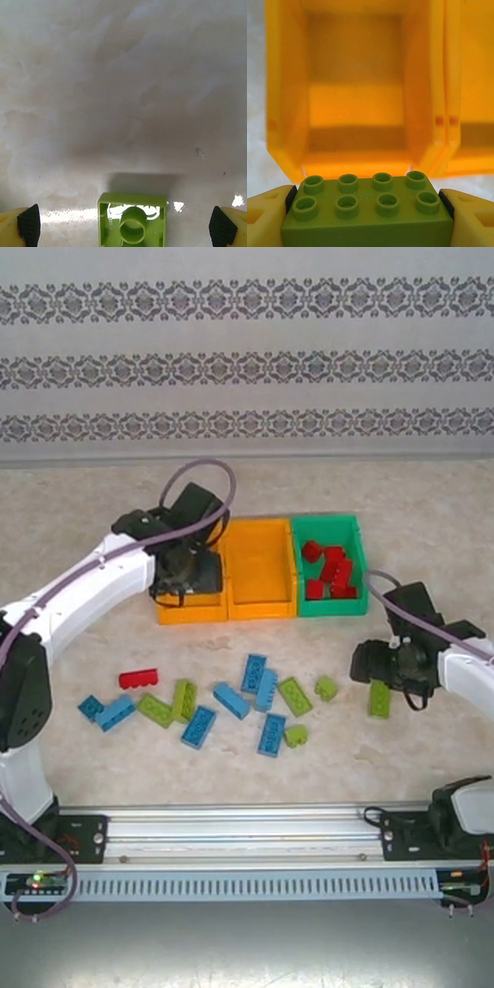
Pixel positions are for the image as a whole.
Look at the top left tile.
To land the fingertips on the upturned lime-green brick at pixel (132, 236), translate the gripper 5 mm to the right, 25 mm down and 13 mm forward.
